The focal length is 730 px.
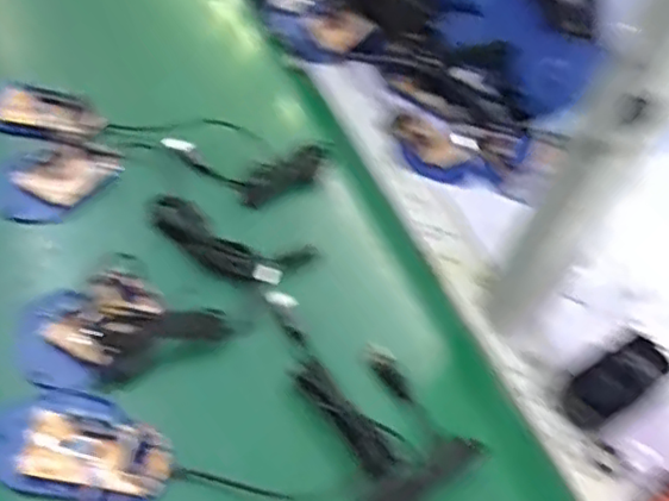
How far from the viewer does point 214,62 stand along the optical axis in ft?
4.104

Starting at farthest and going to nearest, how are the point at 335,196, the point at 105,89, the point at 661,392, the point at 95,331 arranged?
the point at 105,89 > the point at 335,196 > the point at 661,392 > the point at 95,331

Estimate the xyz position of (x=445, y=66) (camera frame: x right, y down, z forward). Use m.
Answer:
(0.111, -0.182, 0.787)

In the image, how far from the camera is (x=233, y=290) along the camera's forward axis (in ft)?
1.759

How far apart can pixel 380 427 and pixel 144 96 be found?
0.898m

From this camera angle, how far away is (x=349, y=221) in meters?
0.621

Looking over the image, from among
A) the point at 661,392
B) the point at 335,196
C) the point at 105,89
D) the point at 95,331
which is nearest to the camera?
the point at 95,331

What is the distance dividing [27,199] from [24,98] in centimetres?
12.3

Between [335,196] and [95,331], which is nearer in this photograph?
[95,331]

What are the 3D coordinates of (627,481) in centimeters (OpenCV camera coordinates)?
(20.3, 16.1, 50.0)

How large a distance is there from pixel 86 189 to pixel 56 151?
48mm

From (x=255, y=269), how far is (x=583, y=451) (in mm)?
269

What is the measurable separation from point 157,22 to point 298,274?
70.1 centimetres

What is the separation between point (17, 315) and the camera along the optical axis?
0.487m

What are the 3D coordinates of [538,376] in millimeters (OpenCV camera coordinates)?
(151, 96, 546)

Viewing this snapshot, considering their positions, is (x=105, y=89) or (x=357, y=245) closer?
(x=357, y=245)

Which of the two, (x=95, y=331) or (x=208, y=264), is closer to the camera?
(x=95, y=331)

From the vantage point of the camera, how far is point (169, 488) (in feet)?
1.350

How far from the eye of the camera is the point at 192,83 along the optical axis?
125.9 cm

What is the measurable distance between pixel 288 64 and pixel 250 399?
1.428 ft

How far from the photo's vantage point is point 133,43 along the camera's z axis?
1127mm

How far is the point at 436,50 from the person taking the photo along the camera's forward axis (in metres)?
0.797

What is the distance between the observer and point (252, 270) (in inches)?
21.23
